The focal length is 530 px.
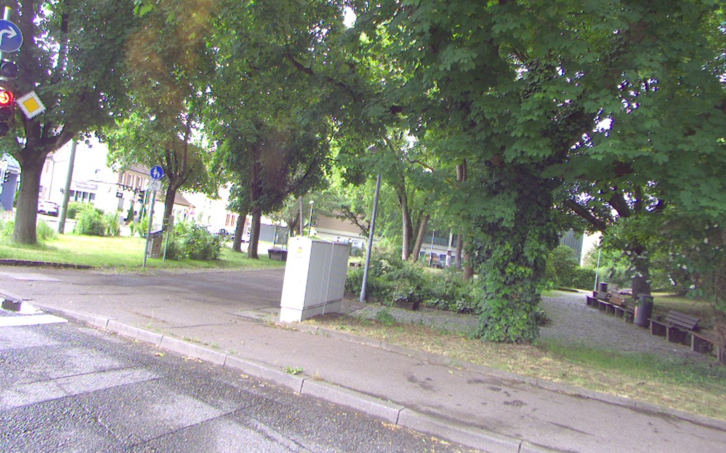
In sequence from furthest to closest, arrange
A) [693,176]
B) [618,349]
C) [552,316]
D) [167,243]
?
[167,243]
[552,316]
[618,349]
[693,176]

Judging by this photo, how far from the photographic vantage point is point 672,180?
637 cm

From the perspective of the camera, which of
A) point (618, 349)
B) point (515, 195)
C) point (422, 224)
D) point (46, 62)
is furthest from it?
point (422, 224)

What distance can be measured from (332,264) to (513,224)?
3.37m

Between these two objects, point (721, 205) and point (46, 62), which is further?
point (46, 62)

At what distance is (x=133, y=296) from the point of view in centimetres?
936

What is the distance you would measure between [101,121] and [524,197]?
11549 millimetres

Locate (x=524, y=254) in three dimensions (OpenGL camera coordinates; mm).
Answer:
(2561, -425, -8590)

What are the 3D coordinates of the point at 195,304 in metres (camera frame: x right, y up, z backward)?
(-3.03, -1.36, -9.39)

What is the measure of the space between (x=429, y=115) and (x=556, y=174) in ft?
6.45

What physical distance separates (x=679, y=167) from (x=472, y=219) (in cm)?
276

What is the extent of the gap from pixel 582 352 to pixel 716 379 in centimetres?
198

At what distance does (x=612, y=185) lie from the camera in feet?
27.5

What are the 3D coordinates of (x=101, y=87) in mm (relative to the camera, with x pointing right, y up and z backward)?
(-6895, 3527, -13579)

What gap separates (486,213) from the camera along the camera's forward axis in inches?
310

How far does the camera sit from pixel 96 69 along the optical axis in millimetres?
11680

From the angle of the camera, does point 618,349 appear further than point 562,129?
Yes

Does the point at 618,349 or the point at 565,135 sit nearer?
the point at 565,135

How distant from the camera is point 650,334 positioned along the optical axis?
16.4 metres

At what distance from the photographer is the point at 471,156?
24.1 ft

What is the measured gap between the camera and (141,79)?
11.8 metres

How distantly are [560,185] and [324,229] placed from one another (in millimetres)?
64865

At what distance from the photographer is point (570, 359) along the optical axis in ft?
28.2
